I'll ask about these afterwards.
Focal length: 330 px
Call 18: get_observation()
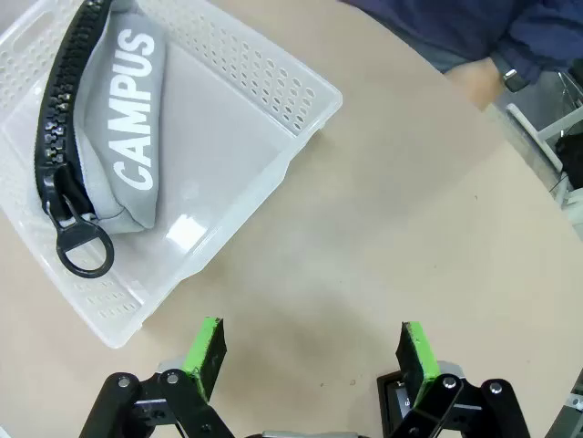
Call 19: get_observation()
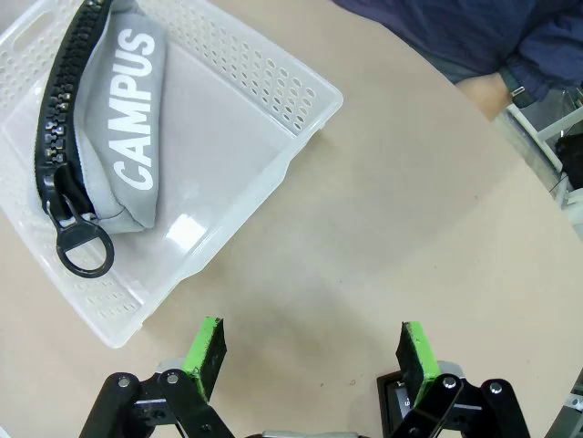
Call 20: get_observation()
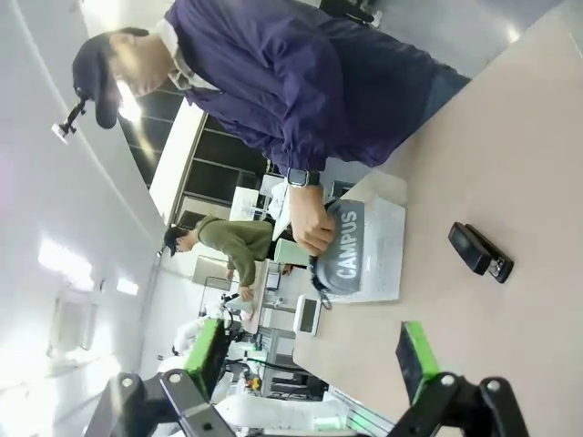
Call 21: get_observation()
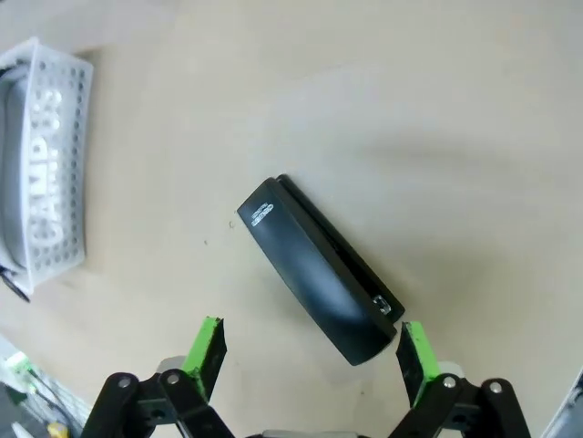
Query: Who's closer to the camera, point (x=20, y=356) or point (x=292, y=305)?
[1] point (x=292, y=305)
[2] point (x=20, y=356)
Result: 1
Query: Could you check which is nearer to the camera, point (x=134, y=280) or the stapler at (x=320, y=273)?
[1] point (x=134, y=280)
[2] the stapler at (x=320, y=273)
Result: 2
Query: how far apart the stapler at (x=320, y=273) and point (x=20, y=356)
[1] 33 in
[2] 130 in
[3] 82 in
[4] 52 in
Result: 1
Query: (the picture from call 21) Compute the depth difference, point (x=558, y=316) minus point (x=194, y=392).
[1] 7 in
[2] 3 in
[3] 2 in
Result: 2
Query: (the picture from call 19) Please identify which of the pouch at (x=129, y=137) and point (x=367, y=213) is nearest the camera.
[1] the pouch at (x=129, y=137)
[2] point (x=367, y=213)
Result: 1
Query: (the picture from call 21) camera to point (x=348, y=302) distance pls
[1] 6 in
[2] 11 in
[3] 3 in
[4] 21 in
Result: 1
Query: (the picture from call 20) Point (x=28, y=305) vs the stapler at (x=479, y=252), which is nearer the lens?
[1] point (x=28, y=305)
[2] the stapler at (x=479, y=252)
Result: 2
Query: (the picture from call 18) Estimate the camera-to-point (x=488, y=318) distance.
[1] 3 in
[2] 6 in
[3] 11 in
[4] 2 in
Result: 3
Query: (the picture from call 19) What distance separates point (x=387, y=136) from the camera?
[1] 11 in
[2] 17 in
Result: 1
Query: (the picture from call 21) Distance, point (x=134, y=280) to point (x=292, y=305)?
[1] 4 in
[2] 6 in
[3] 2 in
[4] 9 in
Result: 2
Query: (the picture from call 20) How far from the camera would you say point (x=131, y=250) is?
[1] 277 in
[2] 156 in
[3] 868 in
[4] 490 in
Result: 2
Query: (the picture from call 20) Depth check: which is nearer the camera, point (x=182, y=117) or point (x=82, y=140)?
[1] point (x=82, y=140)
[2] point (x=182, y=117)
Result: 1
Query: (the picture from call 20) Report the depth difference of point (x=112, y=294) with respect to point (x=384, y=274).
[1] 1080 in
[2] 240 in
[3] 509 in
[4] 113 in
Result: 4
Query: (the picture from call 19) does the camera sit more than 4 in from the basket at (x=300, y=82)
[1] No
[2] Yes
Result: 2
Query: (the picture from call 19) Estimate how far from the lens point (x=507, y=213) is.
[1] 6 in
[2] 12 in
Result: 2
